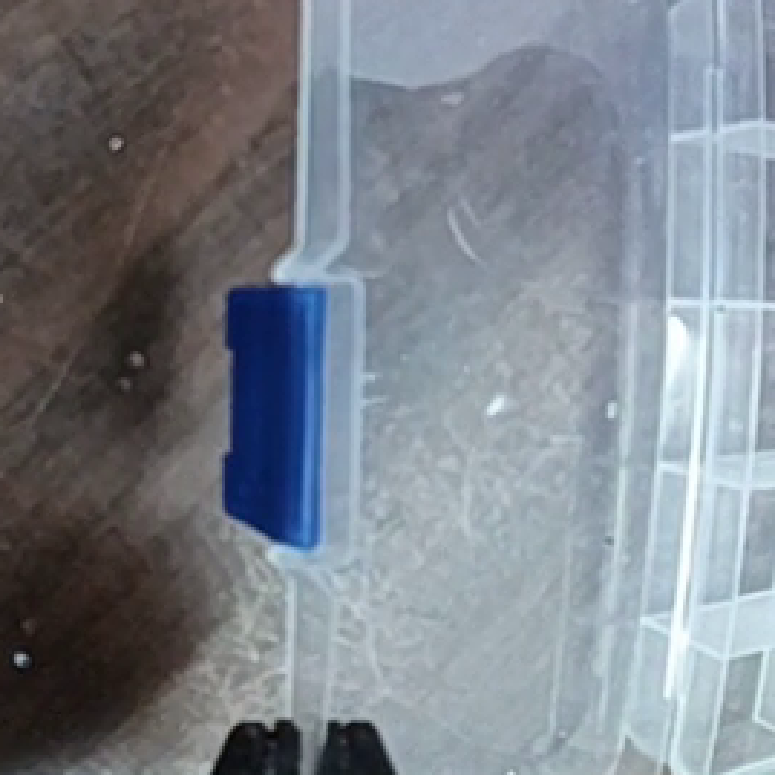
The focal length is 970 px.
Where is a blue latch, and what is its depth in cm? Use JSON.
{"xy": [278, 324], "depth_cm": 9.1}
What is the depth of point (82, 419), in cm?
11.2
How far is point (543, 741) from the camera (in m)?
0.130
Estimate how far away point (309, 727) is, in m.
0.091
